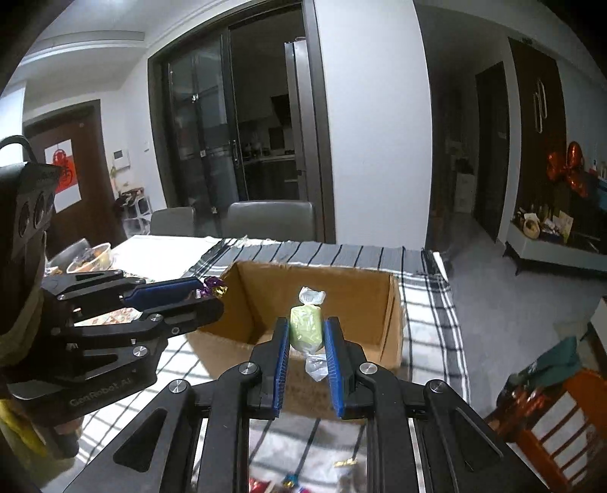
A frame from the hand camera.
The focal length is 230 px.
- What distance is point (313, 277) from the camera at? (Unit: millimetres)
- 317mm
- Could you estimate how far point (398, 229) is from the camera? (Unit: millimetres)
- 1375mm
- Between point (327, 314) and point (315, 99), what's closest to the camera?
- point (327, 314)
- Quick check: how far is point (161, 176) from point (327, 314)? (Unit: millimetres)
- 2121mm
- Point (449, 191) is how far from the camera? (Unit: millimetres)
- 2774mm
- quick check: point (405, 366) or point (161, 176) closer to cam?
- point (405, 366)
- how far is point (449, 191) from point (313, 277) in real life
(Unit: millimetres)
- 3335mm
